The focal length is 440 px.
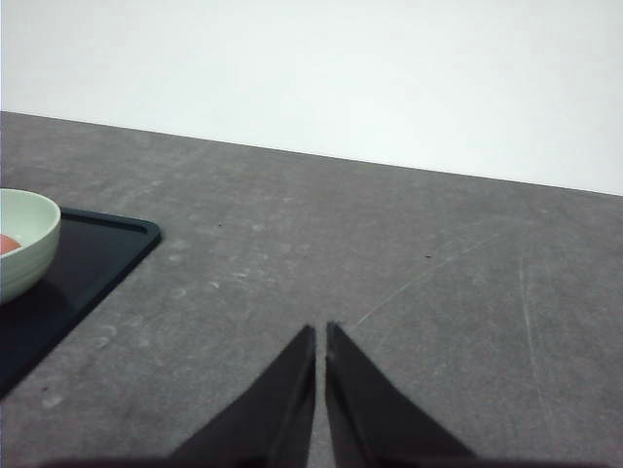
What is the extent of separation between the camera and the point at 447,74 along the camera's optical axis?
64.8cm

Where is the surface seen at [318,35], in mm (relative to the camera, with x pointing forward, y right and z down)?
(646, -2, -288)

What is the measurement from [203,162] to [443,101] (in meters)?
0.37

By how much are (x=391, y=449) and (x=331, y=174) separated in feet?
1.98

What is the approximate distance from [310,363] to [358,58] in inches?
24.64

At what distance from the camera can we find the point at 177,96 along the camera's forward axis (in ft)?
2.34

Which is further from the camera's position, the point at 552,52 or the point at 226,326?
the point at 552,52

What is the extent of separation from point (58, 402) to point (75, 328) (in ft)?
0.22

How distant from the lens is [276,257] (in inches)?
17.00

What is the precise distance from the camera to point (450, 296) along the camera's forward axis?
40.3cm

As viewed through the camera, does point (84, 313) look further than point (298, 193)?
No

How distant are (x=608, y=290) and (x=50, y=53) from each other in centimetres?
84.1

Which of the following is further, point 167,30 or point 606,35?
point 167,30

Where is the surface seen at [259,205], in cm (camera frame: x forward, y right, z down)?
(53.6, -7.4, -3.4)

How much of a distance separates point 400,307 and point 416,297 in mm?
23

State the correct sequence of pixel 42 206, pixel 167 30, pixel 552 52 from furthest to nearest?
pixel 167 30 → pixel 552 52 → pixel 42 206

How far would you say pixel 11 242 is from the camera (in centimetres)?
32.2

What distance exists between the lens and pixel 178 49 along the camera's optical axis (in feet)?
2.23

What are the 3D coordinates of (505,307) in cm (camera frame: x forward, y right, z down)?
(39.7, 16.7, 6.7)

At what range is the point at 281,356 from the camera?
0.338ft

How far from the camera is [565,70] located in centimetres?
62.7

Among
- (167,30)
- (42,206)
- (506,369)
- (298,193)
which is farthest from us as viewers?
(167,30)

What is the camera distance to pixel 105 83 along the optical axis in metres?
0.72
